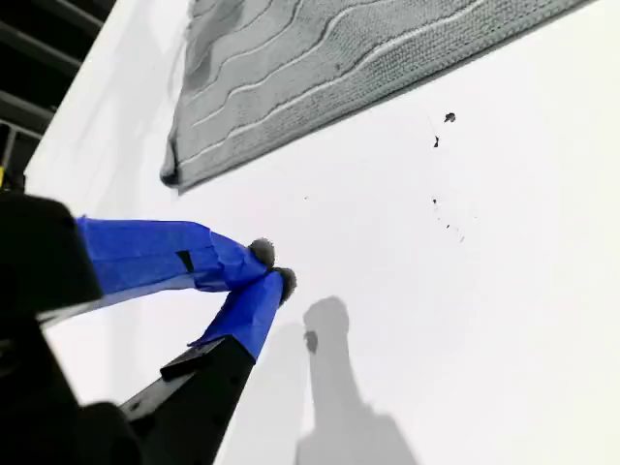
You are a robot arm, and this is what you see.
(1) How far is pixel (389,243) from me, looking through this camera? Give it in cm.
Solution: Depth: 14.5 centimetres.
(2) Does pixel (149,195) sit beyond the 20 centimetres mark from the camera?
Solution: Yes
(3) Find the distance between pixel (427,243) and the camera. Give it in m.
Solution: 0.135 metres.
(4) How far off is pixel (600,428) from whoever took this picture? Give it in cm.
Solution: That's 9.1 centimetres.
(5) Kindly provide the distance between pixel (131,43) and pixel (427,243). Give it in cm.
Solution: About 49.7 centimetres, straight-line.
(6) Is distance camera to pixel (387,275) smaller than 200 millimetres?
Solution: Yes
